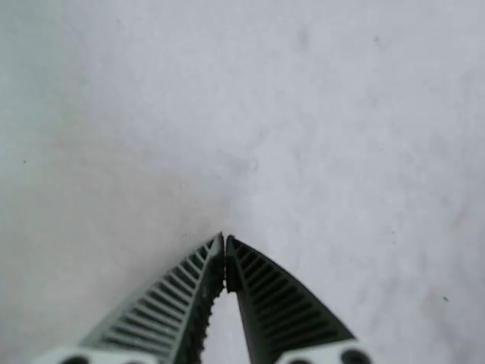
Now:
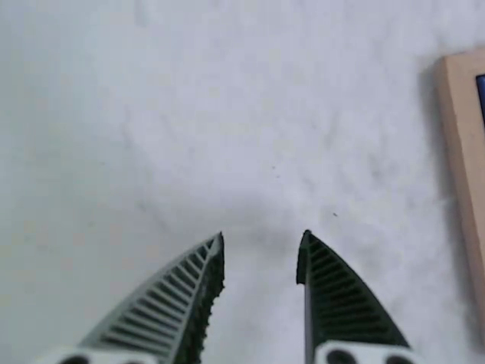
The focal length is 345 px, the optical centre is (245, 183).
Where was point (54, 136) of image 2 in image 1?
[173, 134]
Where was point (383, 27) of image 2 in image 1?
out of view
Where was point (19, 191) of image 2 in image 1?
[119, 180]
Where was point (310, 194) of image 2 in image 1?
[422, 270]
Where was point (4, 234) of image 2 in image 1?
[89, 219]
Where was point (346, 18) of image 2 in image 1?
out of view
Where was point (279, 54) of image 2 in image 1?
[431, 120]
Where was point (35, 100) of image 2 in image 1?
[164, 92]
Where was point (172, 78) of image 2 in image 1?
[314, 112]
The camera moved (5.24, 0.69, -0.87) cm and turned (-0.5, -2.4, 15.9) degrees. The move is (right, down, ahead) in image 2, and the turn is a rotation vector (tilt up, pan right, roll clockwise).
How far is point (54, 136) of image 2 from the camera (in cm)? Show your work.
In image 1: (173, 134)
Lens distortion: small
Corrected for the turn = (173, 134) rotated by (0.5, 2.4, -15.9) degrees = (177, 151)
Shift in x = 177 - 54 = 123 px
Pixels from centre = 177 - 245 = -68 px
Depth = (focal length * move right - pixels from centre * move ahead) / shift = (345 * 5.24 - (-68) * (-0.87)) / 123 = (1807.8 - 59.16) / 123 = 1748.64 / 123 = 14.2 cm
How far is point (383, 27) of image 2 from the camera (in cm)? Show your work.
In image 1: out of view, so can't triangulate
Estimated depth ≈ 13.3 cm
